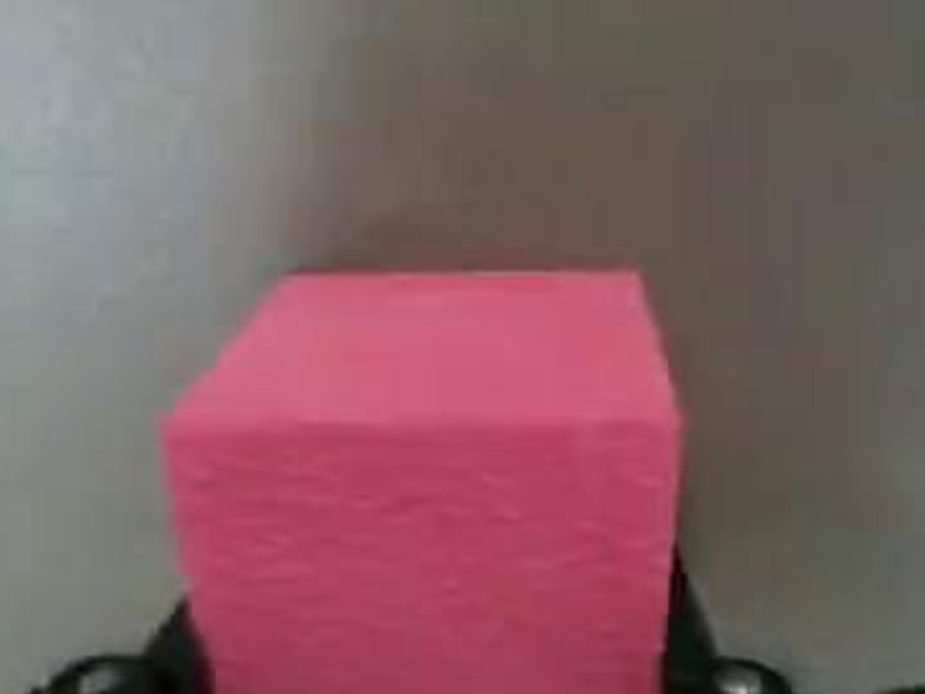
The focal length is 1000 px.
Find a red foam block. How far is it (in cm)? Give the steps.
Position in the image: (427, 463)
Endpoints: (183, 562), (666, 562)
Span in the image = 666 − 183 = 483 px
Physical span ≈ 5.4 cm
Depth = focal length × physical span / span in the image = 1000 × 5.4 / 483 = 11.2 cm
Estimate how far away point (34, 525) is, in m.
0.179
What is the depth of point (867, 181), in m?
0.154
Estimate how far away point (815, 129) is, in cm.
15.3
